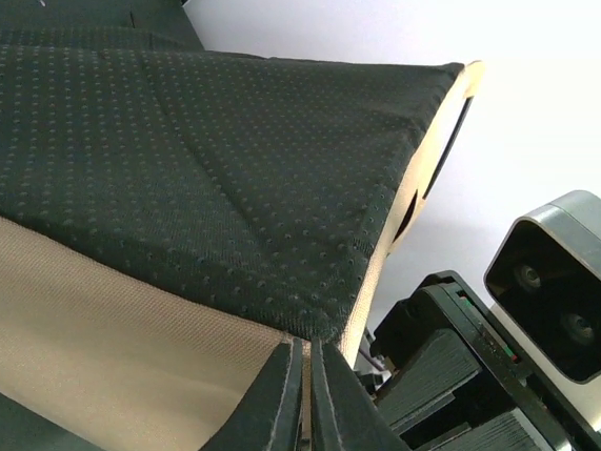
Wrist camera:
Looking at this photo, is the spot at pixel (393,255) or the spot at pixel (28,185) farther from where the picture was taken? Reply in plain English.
Farther: the spot at pixel (393,255)
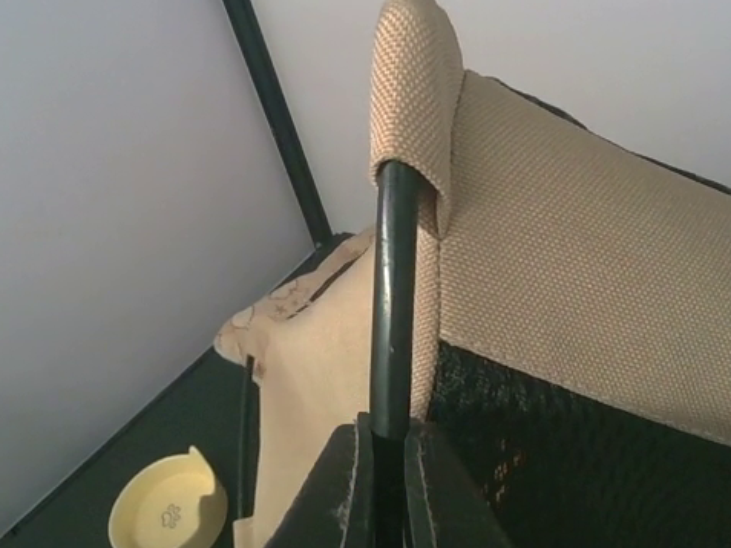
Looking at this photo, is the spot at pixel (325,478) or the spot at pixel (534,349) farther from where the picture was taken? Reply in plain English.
Farther: the spot at pixel (534,349)
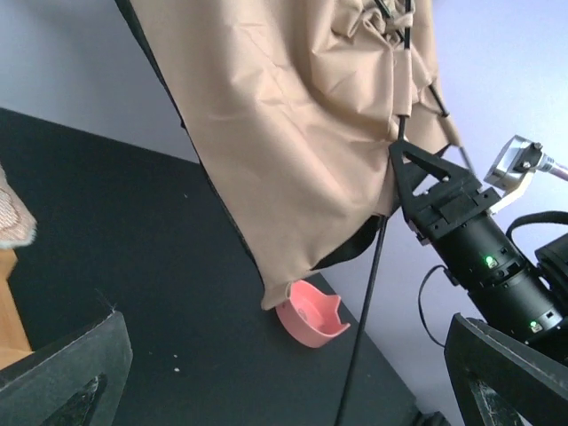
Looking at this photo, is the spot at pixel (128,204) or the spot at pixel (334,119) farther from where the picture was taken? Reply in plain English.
Farther: the spot at pixel (128,204)
